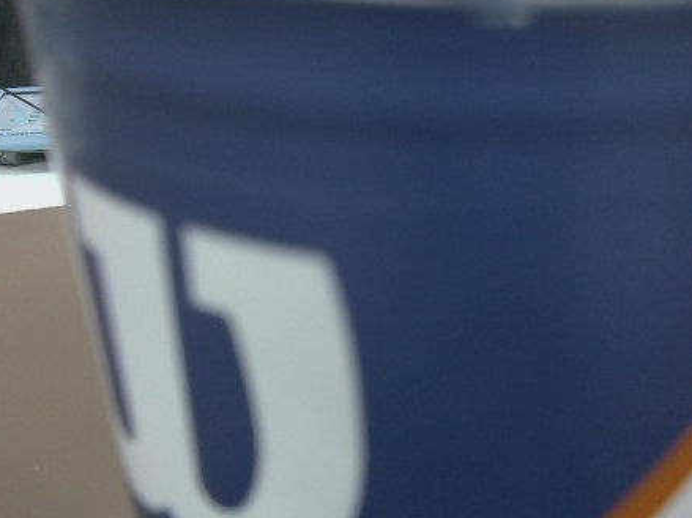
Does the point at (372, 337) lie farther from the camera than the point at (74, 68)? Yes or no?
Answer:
no
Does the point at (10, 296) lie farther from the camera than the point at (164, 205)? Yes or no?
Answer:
yes
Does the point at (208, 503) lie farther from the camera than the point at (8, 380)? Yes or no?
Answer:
no
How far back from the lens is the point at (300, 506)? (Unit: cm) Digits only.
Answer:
15.6
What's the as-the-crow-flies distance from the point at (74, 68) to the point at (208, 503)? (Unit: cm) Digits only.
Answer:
16.3
